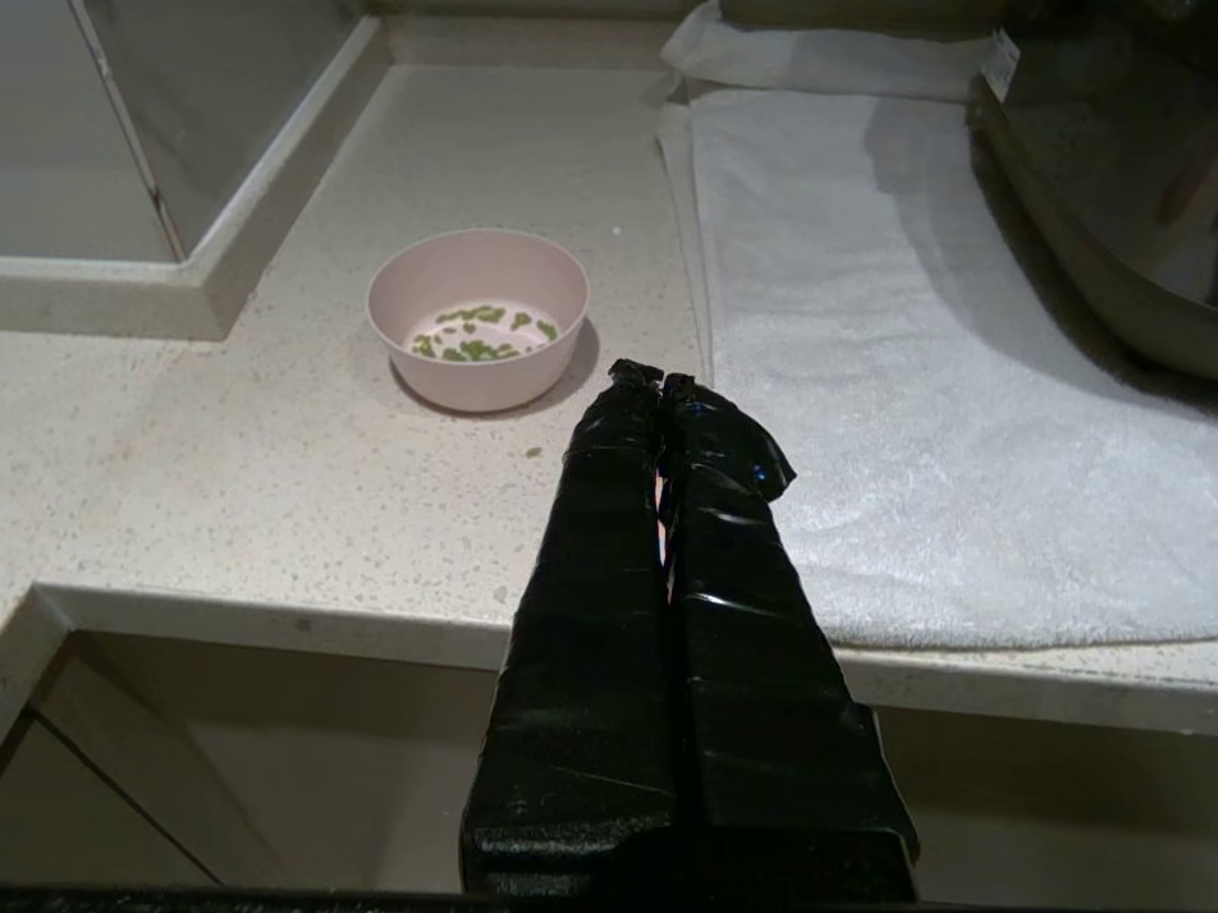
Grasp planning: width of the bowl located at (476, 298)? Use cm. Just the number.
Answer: 11.6
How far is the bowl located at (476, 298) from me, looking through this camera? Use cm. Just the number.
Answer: 50.6
